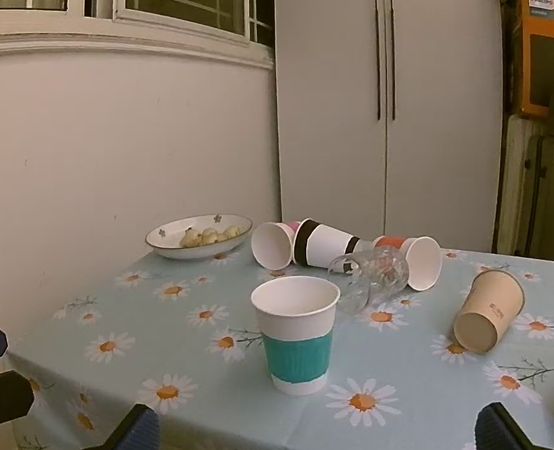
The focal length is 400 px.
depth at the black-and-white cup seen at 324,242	58 centimetres
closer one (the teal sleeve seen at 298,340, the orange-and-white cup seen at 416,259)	the teal sleeve
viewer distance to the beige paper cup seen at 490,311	35 centimetres
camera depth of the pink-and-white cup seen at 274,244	61 centimetres
